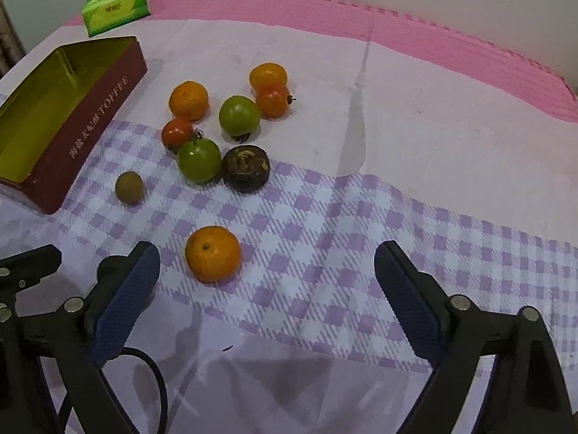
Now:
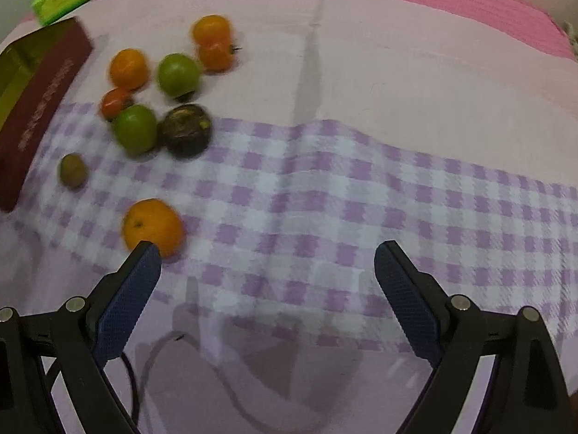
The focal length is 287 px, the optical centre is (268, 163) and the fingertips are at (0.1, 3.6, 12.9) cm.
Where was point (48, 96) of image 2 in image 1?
[103, 110]
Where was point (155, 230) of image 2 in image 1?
[222, 254]
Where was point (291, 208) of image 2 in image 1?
[335, 246]
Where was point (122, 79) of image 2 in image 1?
[185, 110]
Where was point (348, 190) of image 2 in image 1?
[383, 235]
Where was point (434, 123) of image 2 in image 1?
[453, 183]
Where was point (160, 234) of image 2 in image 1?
[225, 259]
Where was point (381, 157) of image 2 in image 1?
[410, 210]
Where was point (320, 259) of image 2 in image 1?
[357, 290]
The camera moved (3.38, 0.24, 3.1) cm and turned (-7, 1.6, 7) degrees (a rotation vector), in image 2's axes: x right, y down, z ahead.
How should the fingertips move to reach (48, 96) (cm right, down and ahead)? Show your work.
Same point in image 1: (103, 110)
Lens distortion: too large to triangulate
Depth by eye: about 22.6 cm
Right of the camera: about -22.7 cm
Down from the camera: about -6.9 cm
From the fingertips = (right, down, depth) - fingertips = (-22.7, -6.9, 22.6) - (0.1, 3.6, 12.9) = (-22.8, -10.5, 9.7) cm
Between the fingers? no
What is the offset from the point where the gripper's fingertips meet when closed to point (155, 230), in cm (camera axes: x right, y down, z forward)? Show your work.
Same point in image 1: (222, 254)
Lens distortion: too large to triangulate
Depth by eye: about 14.6 cm
Right of the camera: about -6.2 cm
Down from the camera: about 3.7 cm
From the fingertips = (right, down, depth) - fingertips = (-6.2, 3.7, 14.6) - (0.1, 3.6, 12.9) = (-6.3, 0.1, 1.7) cm
Between the fingers? no
